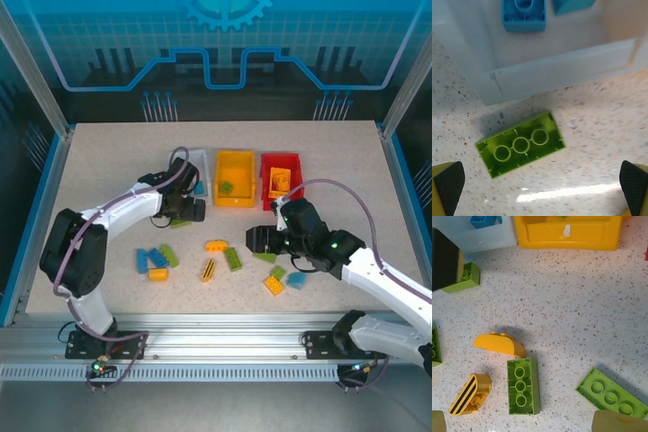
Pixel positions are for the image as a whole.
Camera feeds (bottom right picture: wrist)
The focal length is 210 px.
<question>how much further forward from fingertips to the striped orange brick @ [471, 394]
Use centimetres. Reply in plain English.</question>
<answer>The forward distance from the fingertips along the gripper's pointing direction to the striped orange brick @ [471, 394] is 13.2 centimetres.</answer>
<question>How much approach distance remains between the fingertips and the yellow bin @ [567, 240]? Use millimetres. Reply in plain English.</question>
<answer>The fingertips would draw even with the yellow bin @ [567, 240] after a forward move of 193 millimetres.</answer>
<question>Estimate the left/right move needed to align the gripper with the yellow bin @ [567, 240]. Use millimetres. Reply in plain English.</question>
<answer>Centering the tool tip on the yellow bin @ [567, 240] calls for a sideways translation of 57 millimetres right.</answer>
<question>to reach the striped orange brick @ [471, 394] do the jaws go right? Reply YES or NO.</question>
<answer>NO</answer>
